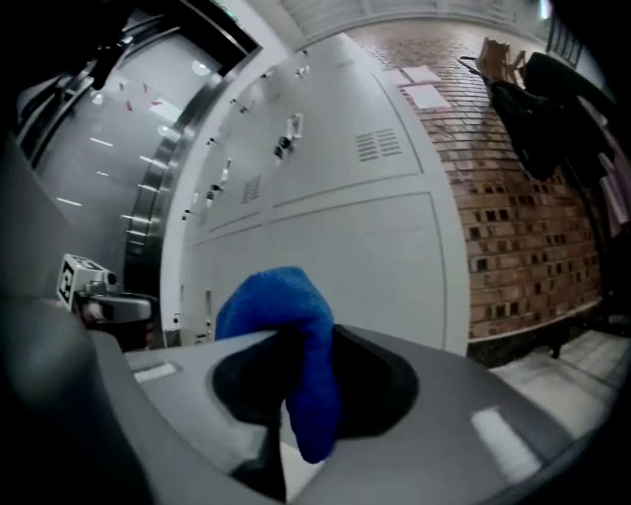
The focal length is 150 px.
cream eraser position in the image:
Cream eraser not found.
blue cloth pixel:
column 316, row 380
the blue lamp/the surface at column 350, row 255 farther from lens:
Not in frame.
